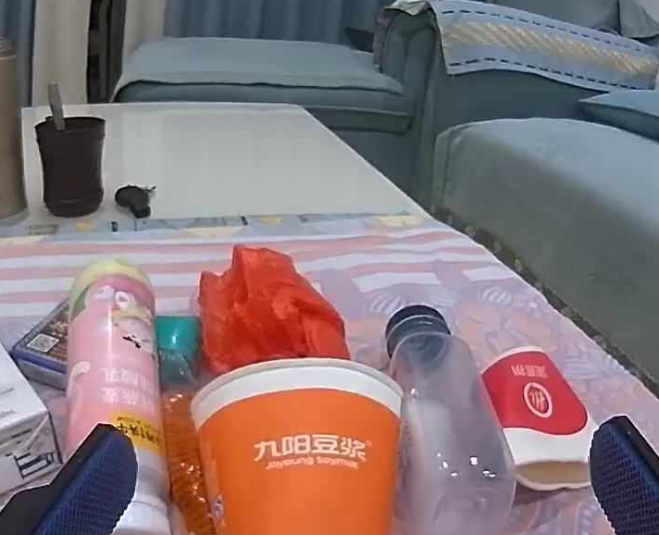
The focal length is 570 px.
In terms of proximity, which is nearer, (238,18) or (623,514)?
(623,514)

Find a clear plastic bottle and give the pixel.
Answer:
(449,454)

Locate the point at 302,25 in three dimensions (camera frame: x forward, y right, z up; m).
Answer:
(2.237, -0.124, 1.011)

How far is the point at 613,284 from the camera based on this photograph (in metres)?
0.760

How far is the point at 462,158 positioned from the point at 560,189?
0.323 m

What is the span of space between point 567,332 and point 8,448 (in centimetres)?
38.5

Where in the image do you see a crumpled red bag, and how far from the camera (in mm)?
[268, 310], 304 mm

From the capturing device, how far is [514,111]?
1.230 meters

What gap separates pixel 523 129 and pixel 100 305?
987mm

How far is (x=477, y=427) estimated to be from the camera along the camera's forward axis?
248mm

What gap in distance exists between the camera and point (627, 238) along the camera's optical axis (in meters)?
0.730

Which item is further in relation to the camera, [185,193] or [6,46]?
[185,193]

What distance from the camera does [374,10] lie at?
225.1 centimetres

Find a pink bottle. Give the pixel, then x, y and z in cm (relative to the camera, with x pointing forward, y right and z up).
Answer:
(116, 389), at (24.6, -9.9, -5.6)

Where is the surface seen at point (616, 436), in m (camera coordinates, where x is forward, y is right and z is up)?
(0.095, 0.054, -0.032)

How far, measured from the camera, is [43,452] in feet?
0.803

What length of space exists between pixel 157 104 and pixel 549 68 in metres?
0.882

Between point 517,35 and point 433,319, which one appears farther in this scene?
point 517,35

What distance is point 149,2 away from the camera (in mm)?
2026

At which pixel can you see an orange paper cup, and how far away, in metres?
(305, 491), 0.200 metres

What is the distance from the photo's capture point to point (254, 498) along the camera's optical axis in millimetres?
200
